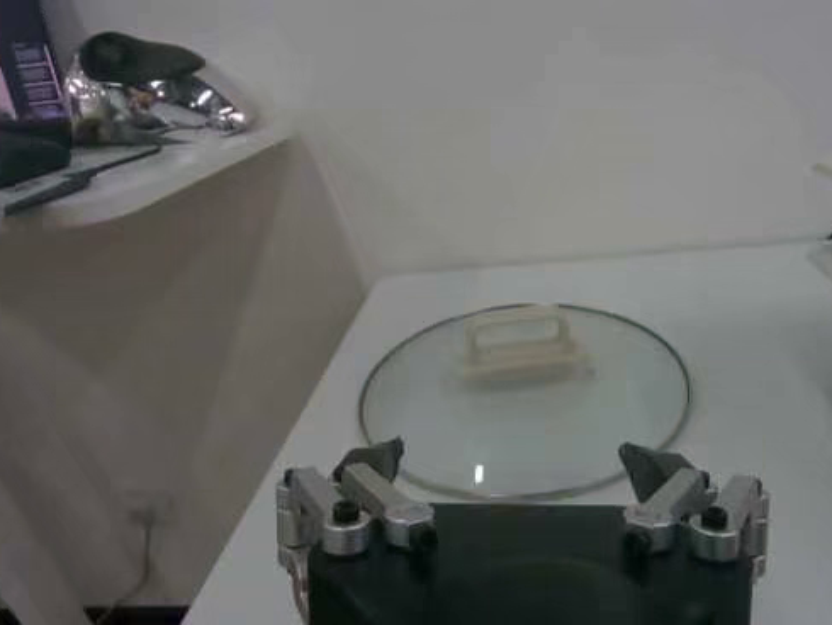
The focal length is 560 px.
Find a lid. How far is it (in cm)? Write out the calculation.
Position in the image: (522, 388)
Edge pixels: (360, 401), (688, 401)
Size in the image = 688 − 360 = 328 px
Real size ≈ 27.5 cm
Depth = focal length × real size / size in the image = 560 × 27.5 / 328 = 47.0 cm
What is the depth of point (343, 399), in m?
0.494
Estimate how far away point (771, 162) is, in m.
0.655
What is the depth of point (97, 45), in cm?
56.7
